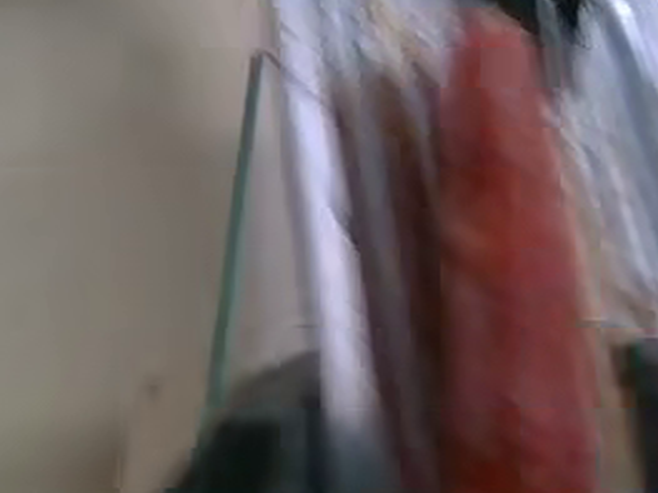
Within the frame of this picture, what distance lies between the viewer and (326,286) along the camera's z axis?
3.95 inches

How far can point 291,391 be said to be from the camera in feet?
0.299

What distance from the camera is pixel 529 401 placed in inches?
3.52

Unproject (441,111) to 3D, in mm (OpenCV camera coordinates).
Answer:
(13, -15, 111)

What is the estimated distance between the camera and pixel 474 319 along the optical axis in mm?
94

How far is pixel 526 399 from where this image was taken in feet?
0.294

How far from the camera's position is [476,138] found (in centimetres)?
10.4

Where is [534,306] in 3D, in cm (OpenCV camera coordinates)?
(2.0, 0.6, 9.4)

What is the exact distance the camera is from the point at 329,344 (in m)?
0.097

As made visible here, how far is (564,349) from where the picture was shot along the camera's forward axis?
9.3 cm

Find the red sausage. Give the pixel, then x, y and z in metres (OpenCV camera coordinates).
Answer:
(504, 376), at (0.016, 0.012, 0.091)
